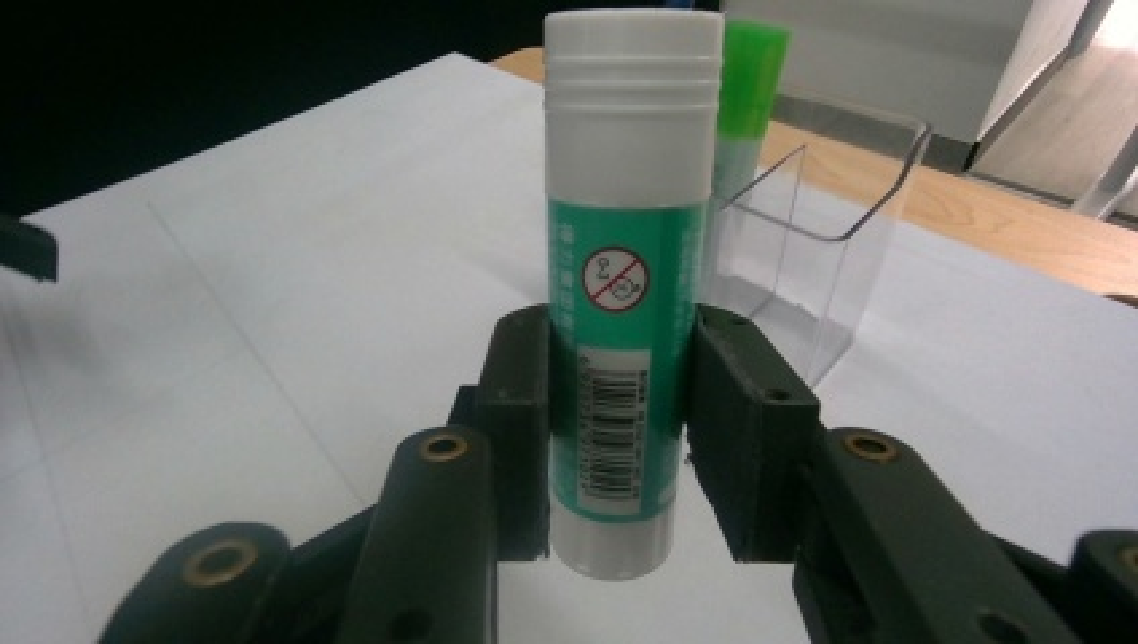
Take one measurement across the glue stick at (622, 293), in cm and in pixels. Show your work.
Physical size ≈ 2.1 cm
Endpoints: (551, 293), (693, 293)
Apparent size = 693 - 551 = 142 px
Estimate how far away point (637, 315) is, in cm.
8.6
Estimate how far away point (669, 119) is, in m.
0.077
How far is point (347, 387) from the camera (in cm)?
26.8
